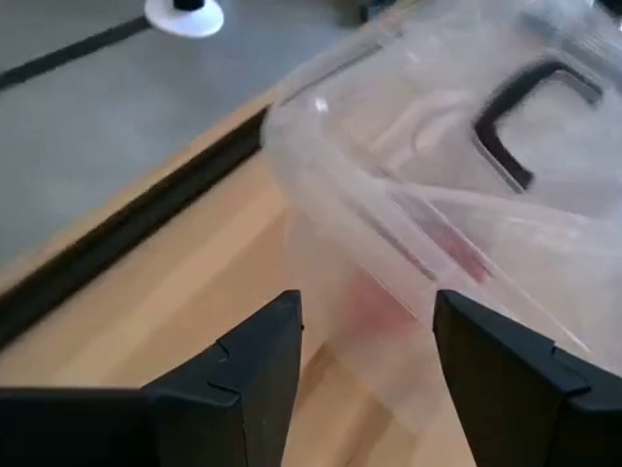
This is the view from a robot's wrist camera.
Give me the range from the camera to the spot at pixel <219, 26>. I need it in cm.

164.4

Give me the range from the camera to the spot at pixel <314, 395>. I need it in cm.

25.6

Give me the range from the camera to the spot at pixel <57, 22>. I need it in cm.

153.5

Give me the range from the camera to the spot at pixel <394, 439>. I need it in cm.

25.4

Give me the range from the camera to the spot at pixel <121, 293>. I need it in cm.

26.0

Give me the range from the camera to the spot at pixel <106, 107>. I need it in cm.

136.1

